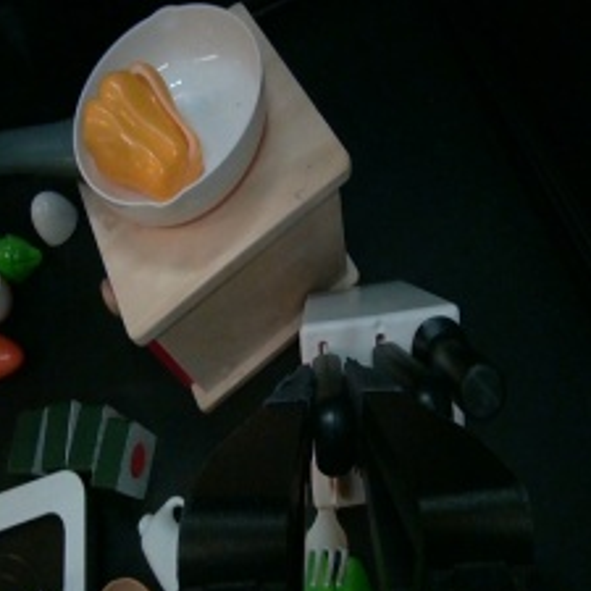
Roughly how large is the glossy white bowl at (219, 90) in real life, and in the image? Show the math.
Real size ≈ 11.1 cm
Edges: (111, 48), (241, 178)
Size in the image = √((241 − 111)² + (178 − 48)²) = 184 px
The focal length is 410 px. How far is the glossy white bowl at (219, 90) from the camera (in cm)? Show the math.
Depth = focal length × real size / size in the image = 410 × 11.1 / 184 = 24.7 cm
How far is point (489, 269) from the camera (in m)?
0.31
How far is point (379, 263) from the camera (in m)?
0.33
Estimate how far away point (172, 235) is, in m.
0.23
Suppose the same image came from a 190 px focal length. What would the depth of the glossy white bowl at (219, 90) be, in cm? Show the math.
Depth = focal length × real size / size in the image = 190 × 11.1 / 184 = 11.5 cm
